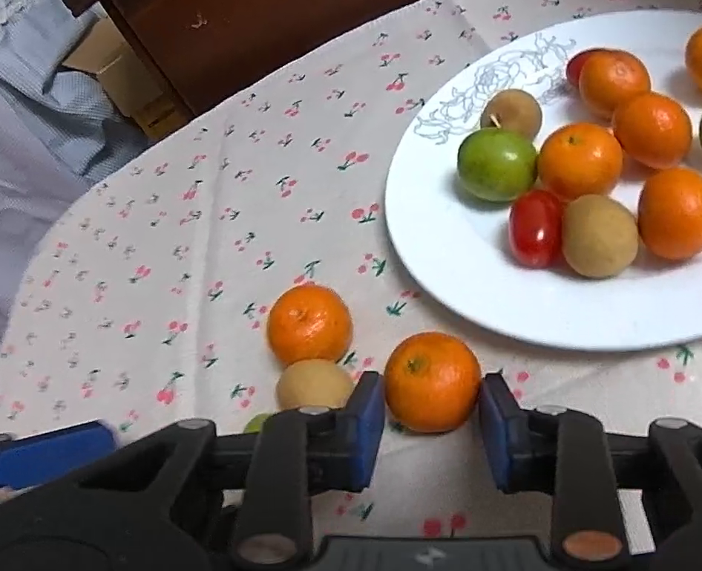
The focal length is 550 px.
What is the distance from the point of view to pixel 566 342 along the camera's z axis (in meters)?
0.154

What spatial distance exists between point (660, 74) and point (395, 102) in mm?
150

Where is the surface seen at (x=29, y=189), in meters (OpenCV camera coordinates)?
(-0.403, -0.110, 0.595)

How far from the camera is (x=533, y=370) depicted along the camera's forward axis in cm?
16.8

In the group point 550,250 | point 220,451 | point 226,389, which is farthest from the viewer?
point 226,389

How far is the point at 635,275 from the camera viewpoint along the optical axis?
0.163 m

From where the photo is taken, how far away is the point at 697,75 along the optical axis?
7.29 inches

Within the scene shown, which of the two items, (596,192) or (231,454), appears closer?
(231,454)

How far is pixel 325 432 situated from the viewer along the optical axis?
10.6cm

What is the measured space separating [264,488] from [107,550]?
0.025 m

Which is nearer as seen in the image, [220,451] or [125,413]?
[220,451]

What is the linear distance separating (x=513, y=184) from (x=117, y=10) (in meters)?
0.391

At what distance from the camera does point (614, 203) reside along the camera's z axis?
16.0 centimetres

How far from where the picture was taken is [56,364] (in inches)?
12.64

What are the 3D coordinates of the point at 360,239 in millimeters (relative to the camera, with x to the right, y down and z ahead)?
(4, -21, 249)

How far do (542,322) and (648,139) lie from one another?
79mm

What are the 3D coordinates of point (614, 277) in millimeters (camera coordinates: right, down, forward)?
(86, -2, 167)

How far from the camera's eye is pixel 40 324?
1.197ft

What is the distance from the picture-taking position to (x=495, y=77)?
0.856ft

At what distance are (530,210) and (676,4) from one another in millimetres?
195

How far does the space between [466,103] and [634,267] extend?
13.0 centimetres

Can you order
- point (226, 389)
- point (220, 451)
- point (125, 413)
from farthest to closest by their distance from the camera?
point (125, 413)
point (226, 389)
point (220, 451)

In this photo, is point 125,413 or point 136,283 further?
point 136,283
